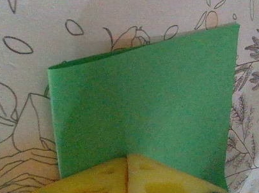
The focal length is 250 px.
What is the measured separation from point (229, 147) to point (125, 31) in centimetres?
10.6

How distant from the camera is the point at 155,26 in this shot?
86 millimetres

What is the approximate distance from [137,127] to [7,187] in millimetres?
45

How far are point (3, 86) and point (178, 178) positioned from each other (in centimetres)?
5.4

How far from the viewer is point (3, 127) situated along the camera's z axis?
0.063 m

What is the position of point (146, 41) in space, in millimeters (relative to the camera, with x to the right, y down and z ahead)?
(6, -19, 85)

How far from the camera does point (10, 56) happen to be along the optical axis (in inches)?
2.31

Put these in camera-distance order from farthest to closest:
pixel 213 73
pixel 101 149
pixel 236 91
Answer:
1. pixel 236 91
2. pixel 213 73
3. pixel 101 149

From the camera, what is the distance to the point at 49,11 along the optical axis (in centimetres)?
6.1

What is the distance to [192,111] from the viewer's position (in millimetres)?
112

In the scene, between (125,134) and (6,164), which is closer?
(6,164)

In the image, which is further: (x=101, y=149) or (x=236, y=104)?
(x=236, y=104)

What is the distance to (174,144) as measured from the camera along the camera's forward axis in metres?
0.110

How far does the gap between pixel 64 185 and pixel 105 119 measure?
0.023 meters

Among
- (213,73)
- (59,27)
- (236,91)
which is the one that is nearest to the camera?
(59,27)

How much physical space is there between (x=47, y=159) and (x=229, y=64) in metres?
0.095

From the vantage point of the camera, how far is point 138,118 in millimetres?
92

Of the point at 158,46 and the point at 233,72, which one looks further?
the point at 233,72

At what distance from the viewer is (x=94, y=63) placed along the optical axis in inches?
2.87

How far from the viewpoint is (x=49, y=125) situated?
7.1cm

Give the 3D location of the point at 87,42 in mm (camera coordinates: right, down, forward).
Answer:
(-12, -16, 71)

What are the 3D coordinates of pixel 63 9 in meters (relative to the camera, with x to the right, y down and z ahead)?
(-0.017, -0.023, 0.063)
